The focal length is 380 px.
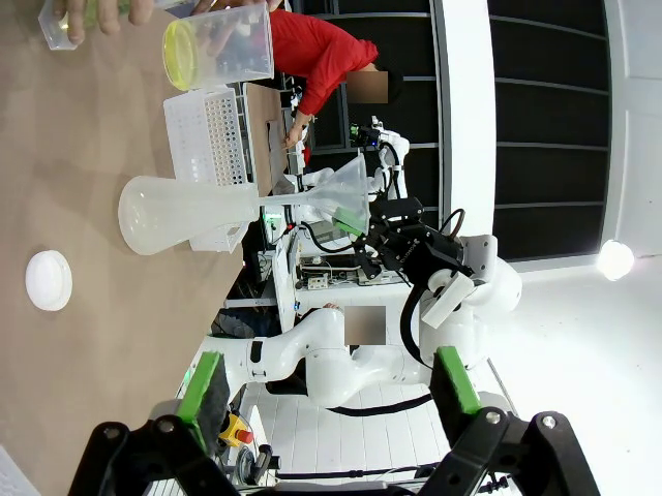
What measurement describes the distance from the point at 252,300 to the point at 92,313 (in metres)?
1.827

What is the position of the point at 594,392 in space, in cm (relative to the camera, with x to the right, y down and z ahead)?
(256.5, 133.4, 281.3)

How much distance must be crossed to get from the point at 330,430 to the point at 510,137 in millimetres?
3928

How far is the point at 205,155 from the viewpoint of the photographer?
1.844ft

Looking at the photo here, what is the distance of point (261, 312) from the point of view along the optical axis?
2.621 metres

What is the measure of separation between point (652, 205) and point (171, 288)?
5430 mm

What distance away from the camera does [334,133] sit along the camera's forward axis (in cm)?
434.7

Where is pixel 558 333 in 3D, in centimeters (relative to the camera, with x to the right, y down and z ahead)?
(262.4, 90.4, 369.0)

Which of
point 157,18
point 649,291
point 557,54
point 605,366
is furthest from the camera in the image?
point 649,291

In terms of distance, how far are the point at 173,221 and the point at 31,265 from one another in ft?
0.655

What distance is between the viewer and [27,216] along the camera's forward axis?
24.4 centimetres

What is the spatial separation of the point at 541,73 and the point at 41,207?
5.119m

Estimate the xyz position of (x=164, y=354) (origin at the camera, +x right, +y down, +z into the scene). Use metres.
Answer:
(-0.237, 0.145, 0.492)

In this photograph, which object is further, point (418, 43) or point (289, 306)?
point (418, 43)

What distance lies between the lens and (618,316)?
12.293 feet

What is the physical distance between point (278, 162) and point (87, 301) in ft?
7.289

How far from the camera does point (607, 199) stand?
14.914 ft

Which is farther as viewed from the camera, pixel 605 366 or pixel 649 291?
pixel 649 291

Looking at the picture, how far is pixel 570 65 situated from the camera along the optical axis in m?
3.734

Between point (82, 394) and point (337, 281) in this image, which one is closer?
point (82, 394)

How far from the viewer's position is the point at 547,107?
3.994m

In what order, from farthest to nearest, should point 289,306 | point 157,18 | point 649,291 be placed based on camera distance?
point 649,291, point 289,306, point 157,18

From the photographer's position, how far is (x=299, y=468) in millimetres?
2554
